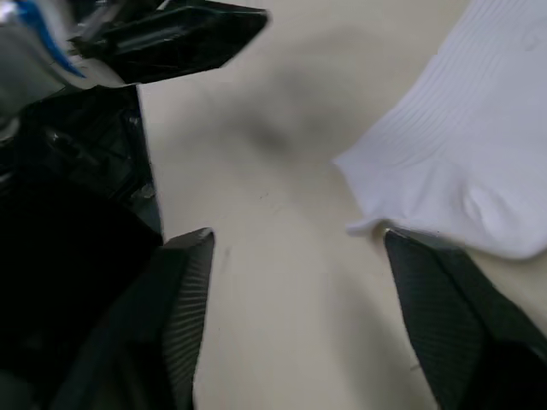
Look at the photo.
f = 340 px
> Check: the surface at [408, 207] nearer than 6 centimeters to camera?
no
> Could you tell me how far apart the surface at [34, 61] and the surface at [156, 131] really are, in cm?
about 13.1 centimeters
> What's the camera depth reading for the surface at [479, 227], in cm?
about 12.2 centimeters
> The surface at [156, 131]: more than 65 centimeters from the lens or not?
no
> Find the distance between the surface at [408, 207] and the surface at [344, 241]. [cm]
about 3.1 centimeters
